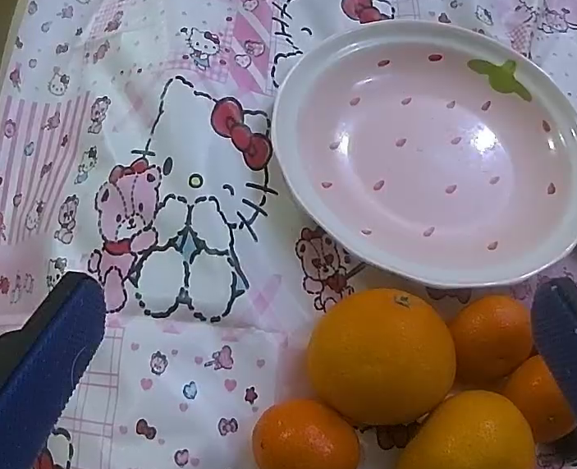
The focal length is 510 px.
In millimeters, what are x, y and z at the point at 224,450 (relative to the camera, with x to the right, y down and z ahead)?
(-28, 93, 202)

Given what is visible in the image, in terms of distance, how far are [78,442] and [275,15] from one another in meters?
0.294

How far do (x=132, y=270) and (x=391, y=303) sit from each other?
120 millimetres

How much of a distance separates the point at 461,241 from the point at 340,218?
70mm

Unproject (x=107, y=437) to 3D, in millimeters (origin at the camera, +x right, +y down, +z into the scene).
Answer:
(-77, 90, 197)

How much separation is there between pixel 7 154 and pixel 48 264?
103 millimetres

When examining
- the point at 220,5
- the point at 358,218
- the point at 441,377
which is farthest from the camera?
the point at 220,5

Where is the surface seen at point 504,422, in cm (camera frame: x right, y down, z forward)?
(8.1, 7.6, 17.4)

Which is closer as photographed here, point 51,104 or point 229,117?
point 229,117

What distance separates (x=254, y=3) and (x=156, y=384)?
261mm

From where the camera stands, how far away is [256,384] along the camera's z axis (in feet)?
0.722

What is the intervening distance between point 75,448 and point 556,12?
464 mm

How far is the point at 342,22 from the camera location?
344mm

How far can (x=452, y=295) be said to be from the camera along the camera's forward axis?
238 mm

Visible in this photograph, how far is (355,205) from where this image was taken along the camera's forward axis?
0.897 ft

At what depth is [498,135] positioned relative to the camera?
305 mm

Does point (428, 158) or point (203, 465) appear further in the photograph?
point (428, 158)

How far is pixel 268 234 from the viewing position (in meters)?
0.257

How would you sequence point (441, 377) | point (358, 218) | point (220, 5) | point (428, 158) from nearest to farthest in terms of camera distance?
point (441, 377) → point (358, 218) → point (428, 158) → point (220, 5)

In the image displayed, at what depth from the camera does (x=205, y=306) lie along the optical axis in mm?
230

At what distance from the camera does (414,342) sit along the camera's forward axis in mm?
196

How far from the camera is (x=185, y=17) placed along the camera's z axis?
306 mm

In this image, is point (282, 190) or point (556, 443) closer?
point (556, 443)
